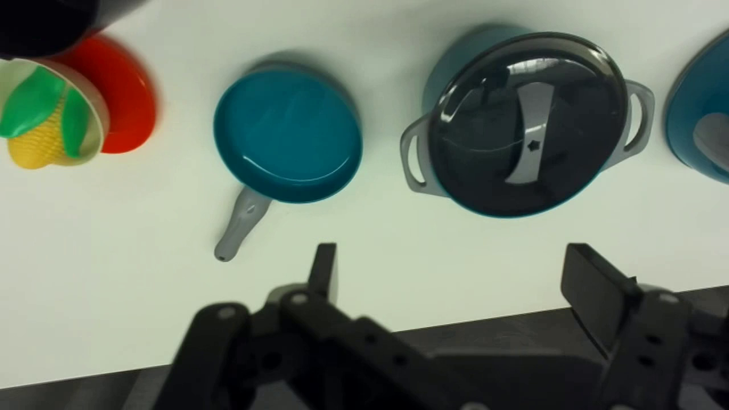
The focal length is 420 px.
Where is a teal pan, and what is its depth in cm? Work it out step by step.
Position in the image: (287, 134)
Edges: (224, 163), (360, 161)
Apparent span = √((360 - 224)² + (163 - 161)²) = 136 px
Actual span ≈ 11.0 cm
Depth = focal length × actual span / apparent span = 420 × 11.0 / 136 = 34.0 cm
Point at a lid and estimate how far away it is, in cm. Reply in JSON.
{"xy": [478, 131], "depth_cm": 23.7}
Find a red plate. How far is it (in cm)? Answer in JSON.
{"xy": [133, 97], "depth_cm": 32.2}
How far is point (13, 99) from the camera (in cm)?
28.4
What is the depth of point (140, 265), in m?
0.435
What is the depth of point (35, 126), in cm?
28.6
